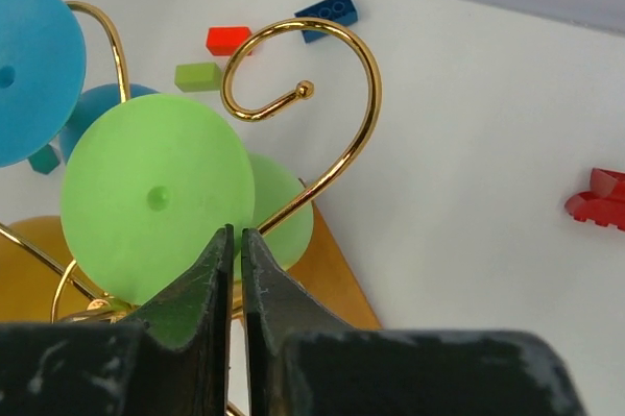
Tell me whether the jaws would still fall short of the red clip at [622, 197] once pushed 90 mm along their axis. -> yes
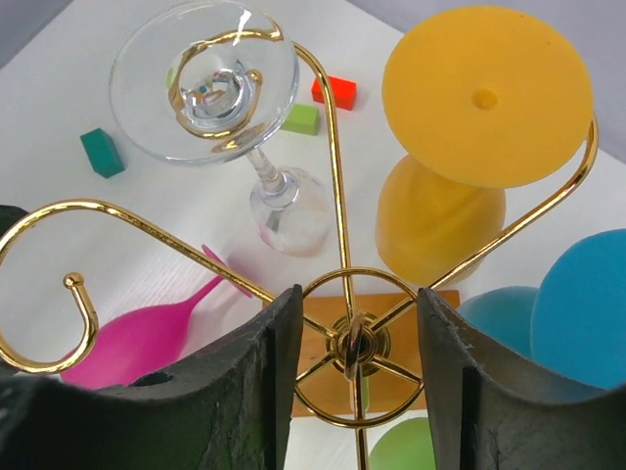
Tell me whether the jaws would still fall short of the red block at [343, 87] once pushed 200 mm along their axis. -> yes
